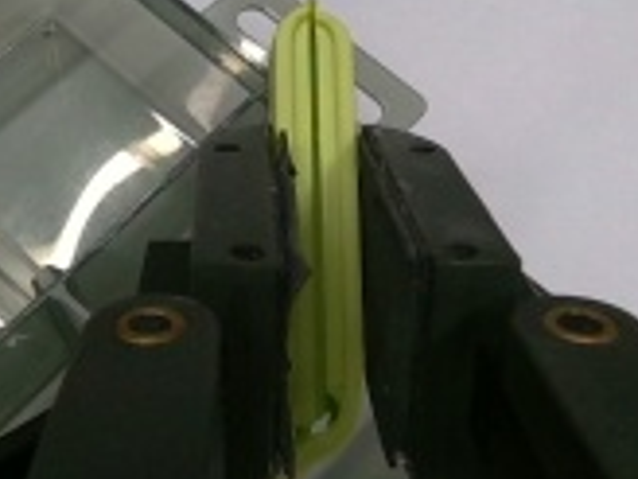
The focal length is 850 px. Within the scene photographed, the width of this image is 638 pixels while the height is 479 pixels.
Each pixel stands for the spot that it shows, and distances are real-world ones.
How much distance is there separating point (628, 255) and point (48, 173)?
0.398 feet

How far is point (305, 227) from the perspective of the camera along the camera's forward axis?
9.6 centimetres

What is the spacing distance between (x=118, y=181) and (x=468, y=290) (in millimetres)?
109

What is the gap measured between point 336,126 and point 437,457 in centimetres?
3.7

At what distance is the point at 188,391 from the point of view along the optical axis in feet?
0.21

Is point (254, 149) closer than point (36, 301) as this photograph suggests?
Yes

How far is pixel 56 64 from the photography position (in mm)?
179

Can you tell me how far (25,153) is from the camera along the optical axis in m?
0.17

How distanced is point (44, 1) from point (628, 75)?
13.3cm

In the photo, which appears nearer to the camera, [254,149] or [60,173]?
[254,149]

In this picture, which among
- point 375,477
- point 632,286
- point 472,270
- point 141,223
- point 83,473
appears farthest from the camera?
point 632,286

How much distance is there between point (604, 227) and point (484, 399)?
11.3 centimetres

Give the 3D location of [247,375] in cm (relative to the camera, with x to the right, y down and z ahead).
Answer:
(-0.7, 1.3, 8.0)

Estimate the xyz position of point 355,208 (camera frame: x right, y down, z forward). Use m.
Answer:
(0.004, -0.004, 0.098)

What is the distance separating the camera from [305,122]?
0.311 feet

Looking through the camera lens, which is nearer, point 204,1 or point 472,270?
point 472,270

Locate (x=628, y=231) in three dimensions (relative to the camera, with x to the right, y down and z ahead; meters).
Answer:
(0.065, -0.002, 0.182)

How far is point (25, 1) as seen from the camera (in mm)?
181

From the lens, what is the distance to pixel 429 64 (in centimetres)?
19.1

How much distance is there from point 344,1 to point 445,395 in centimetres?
13.3

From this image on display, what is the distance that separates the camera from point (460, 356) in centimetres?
8.1

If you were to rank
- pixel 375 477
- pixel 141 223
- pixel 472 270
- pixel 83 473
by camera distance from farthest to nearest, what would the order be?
pixel 375 477 > pixel 141 223 > pixel 472 270 > pixel 83 473

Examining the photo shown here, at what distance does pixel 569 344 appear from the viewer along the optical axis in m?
0.07
